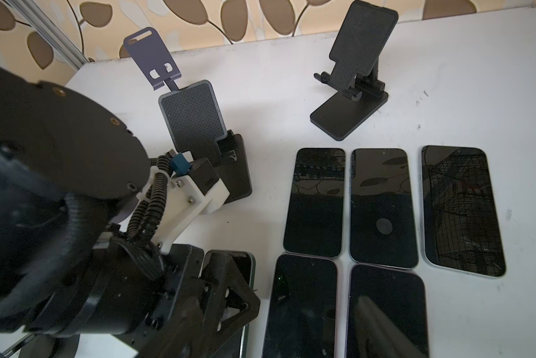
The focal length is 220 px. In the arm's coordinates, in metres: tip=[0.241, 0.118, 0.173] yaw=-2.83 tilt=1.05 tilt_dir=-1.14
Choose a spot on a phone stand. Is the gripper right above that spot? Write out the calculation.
Phone stand: pixel (370, 22)
Spot straight below the gripper: (306, 323)
Offset right in the image ≈ 0.107 m
Offset up in the image ≈ 0.291 m
Image right, in the arm's axes = (cos(yaw), sin(yaw)) = (cos(-2.83), sin(-2.83)) = (-0.952, -0.307)
Image up, in the arm's axes = (-sin(yaw), cos(yaw)) = (0.307, -0.952)
Move = offset right × image right + offset up × image up = 0.107 × (-0.952, -0.307) + 0.291 × (0.307, -0.952) = (-0.013, -0.310) m
Target = tip + move = (0.241, 0.118) + (-0.013, -0.310) = (0.228, -0.192) m
Length of the move = √((-0.013)² + (-0.310)²) = 0.310 m
Lined up (within 0.02 m)? 0.310 ≥ 0.02, so no
